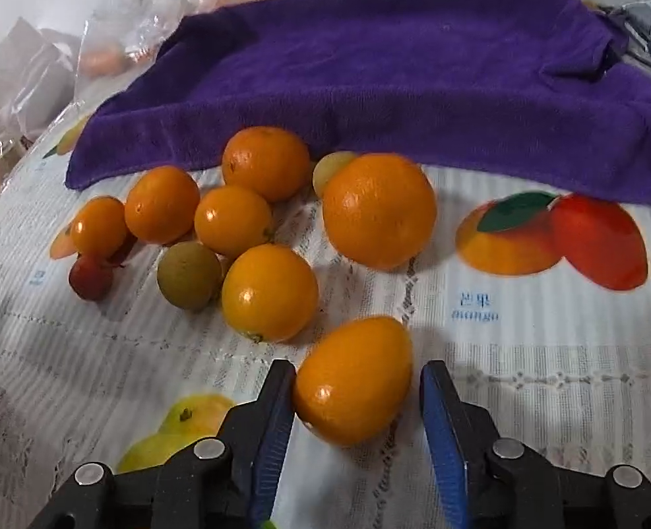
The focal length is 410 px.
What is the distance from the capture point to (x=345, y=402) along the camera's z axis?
0.101m

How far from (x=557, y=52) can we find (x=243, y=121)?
21.2 cm

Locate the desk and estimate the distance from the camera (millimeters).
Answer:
(615, 381), 105 millimeters

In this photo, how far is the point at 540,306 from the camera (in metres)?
0.130

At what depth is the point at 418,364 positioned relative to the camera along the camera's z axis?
0.423ft

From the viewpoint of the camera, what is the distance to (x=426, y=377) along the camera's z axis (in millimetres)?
105

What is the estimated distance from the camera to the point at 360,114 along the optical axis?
0.179 meters

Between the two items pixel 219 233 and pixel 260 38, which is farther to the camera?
pixel 260 38

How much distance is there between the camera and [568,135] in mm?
147

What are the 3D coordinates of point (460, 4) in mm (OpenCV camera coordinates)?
(109, -220, 277)

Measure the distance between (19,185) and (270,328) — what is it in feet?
1.127

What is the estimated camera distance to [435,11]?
287 millimetres

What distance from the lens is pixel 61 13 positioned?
1.622 ft

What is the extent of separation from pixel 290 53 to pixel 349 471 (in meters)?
0.302

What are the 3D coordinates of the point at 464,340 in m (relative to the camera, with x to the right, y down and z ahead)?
(0.047, 0.026, 0.130)

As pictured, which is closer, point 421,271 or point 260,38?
point 421,271

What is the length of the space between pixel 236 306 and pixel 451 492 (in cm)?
8.9

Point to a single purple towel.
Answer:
(390, 84)

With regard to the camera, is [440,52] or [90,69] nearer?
[440,52]
